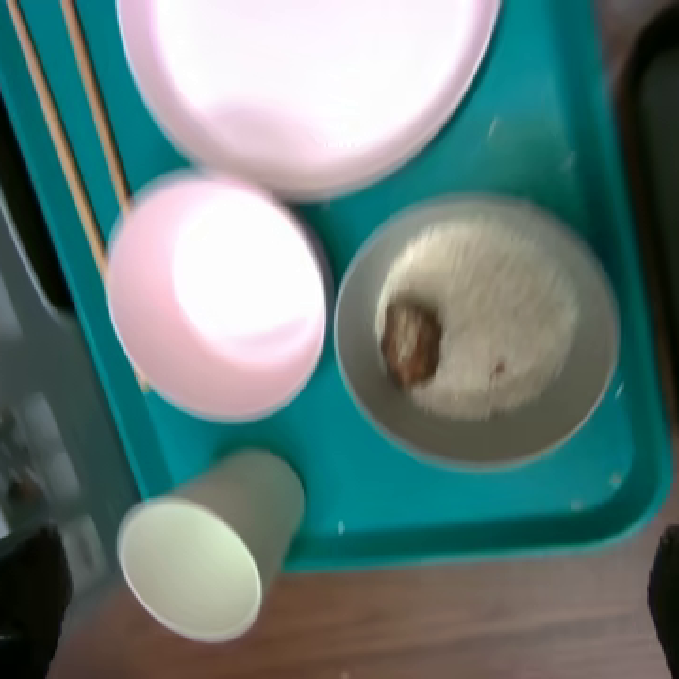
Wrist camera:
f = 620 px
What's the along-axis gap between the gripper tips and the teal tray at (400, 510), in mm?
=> Only counting the approach direction, the teal tray at (400, 510) is forward of the fingertip plane by 204 mm.
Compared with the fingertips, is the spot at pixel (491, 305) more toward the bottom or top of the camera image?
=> The spot at pixel (491, 305) is nearer the top of the camera image than the fingertips.
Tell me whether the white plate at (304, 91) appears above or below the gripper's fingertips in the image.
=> The white plate at (304, 91) appears above the gripper's fingertips in the image.
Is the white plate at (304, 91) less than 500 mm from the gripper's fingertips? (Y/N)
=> Y
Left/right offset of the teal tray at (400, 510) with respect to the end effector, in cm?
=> The sideways correction needed to align the end effector with the teal tray at (400, 510) is 2.4 cm to the right.
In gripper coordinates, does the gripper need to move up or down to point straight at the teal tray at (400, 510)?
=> For pointing at the teal tray at (400, 510), the required vertical shift in the tool frame is down.
